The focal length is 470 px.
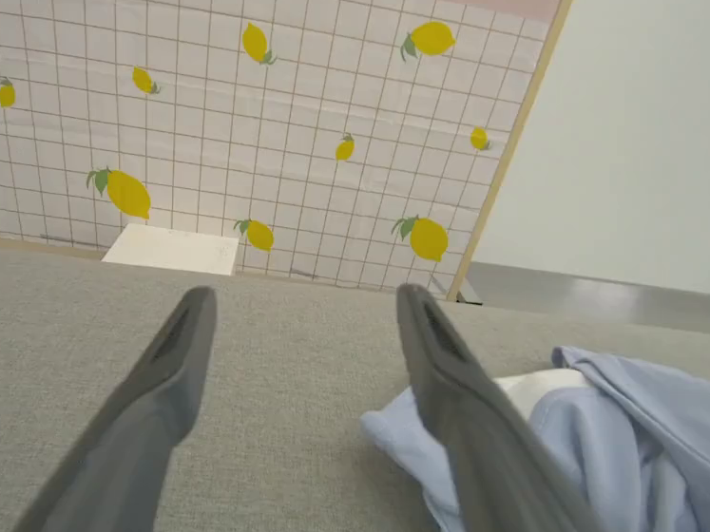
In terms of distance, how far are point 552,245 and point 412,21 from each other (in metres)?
0.704

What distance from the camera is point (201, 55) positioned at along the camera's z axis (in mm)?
726

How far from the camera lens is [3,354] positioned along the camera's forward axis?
0.830 feet

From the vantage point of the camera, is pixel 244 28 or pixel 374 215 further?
pixel 374 215

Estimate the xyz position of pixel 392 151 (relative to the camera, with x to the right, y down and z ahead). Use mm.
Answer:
(64, -209, 856)

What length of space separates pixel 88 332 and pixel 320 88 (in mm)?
616

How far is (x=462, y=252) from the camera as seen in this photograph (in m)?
0.980

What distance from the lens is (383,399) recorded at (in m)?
0.301

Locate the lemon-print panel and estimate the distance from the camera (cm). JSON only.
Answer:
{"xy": [251, 85], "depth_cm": 76.3}

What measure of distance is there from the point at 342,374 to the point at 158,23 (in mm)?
667

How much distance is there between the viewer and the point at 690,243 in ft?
4.193

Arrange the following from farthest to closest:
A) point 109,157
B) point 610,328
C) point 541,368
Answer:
point 109,157, point 610,328, point 541,368

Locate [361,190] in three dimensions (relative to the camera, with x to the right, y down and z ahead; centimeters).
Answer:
(1.0, -14.4, 88.6)

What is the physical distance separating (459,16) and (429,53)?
0.068 metres

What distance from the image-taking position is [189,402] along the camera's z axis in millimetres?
82

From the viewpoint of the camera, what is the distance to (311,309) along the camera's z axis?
0.381 meters

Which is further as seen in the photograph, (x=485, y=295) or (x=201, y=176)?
(x=485, y=295)

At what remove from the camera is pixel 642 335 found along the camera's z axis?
0.483 m
